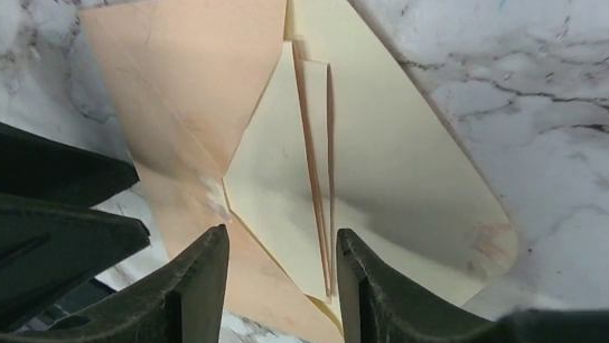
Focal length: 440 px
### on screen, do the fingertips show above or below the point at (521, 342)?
The fingertips appear above the point at (521, 342) in the frame.

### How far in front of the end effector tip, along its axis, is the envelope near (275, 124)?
Close to 38 mm.

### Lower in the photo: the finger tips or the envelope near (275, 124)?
In the photo, the finger tips appear lower than the envelope near (275, 124).

